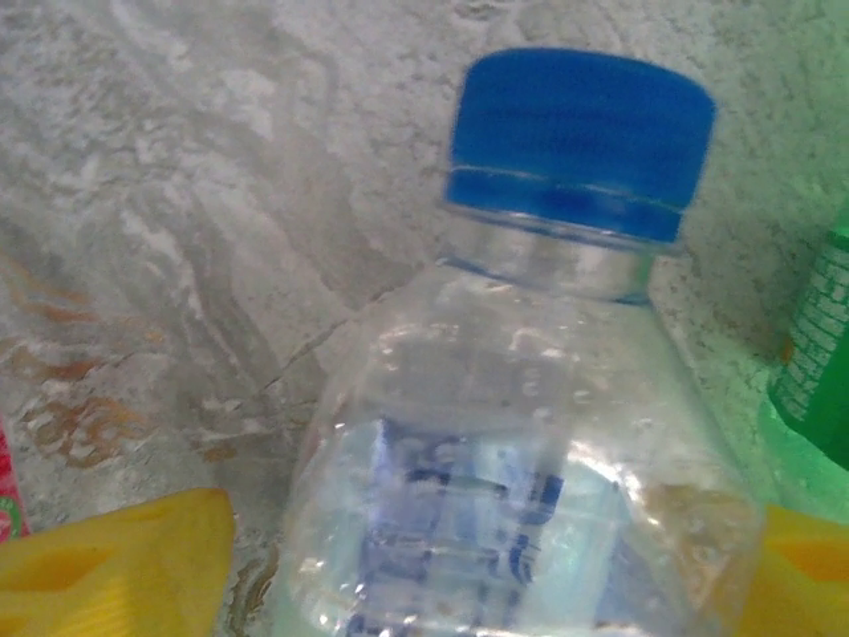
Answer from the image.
Query: Counting the blue-labelled bottle at x=514, y=471 and the green bottle at x=803, y=418, how many lie further left in the image than the green bottle at x=803, y=418: none or one?
A) one
B) none
Result: A) one
Query: If a text caption were centered exactly between the green bottle at x=803, y=418 and the blue-labelled bottle at x=514, y=471, on which side of the caption would the blue-labelled bottle at x=514, y=471 be: left or right?
A) left
B) right
Result: A) left
